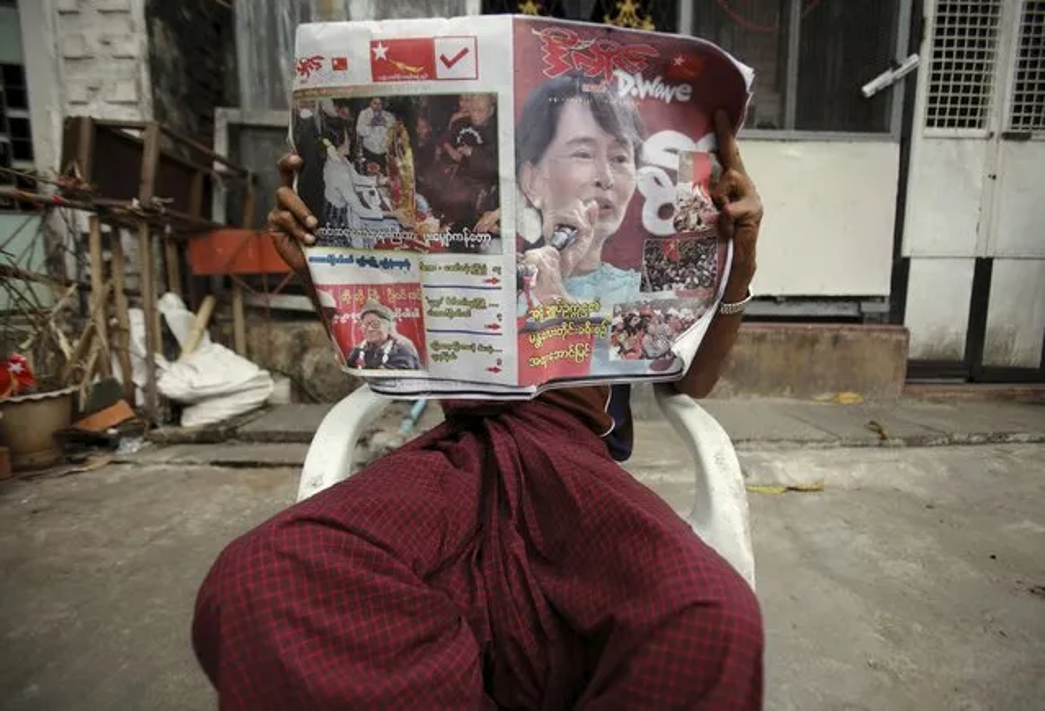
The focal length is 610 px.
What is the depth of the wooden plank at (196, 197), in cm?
343.9
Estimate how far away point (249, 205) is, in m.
3.717
